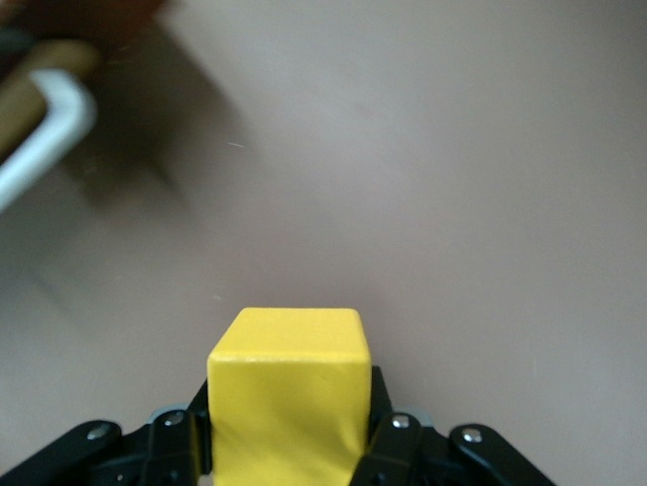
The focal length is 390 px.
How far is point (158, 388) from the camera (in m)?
0.381
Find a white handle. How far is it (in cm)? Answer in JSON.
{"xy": [71, 115], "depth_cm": 22.6}
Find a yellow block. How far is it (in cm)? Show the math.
Pixel: (288, 370)
Endpoints: (209, 396), (369, 396)
Size in the image = 369 − 209 = 160 px
Physical size ≈ 5.2 cm
Depth = focal length × physical size ÷ size in the image = 390 × 5.2 ÷ 160 = 12.7 cm
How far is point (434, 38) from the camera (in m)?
0.342
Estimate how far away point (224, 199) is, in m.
0.366
